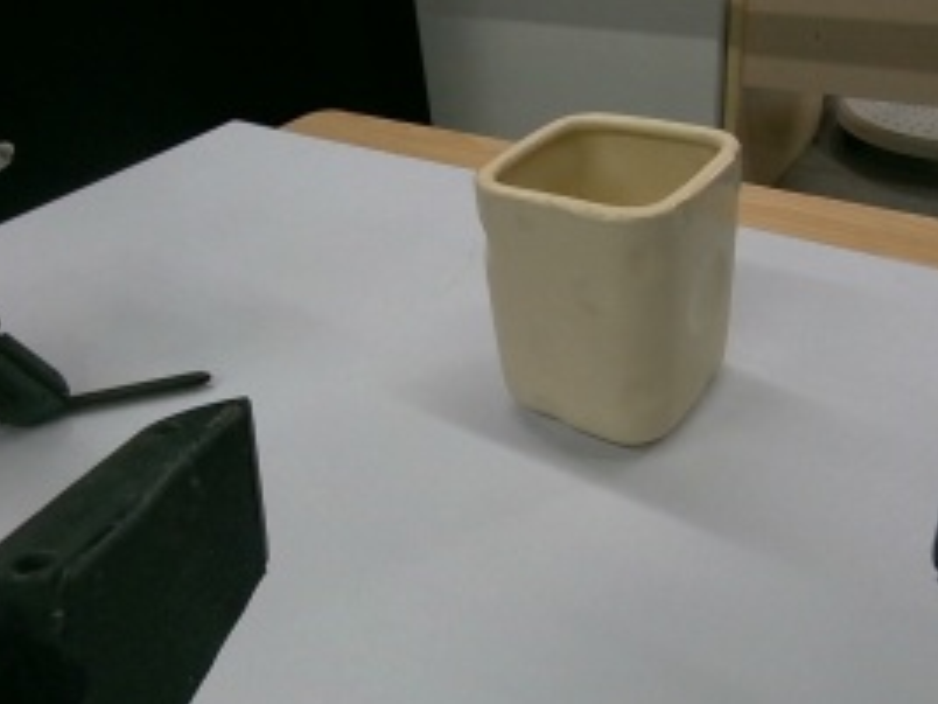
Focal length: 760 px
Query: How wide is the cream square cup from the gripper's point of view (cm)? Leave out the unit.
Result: 9.4
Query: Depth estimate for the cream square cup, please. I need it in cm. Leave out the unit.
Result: 27.6
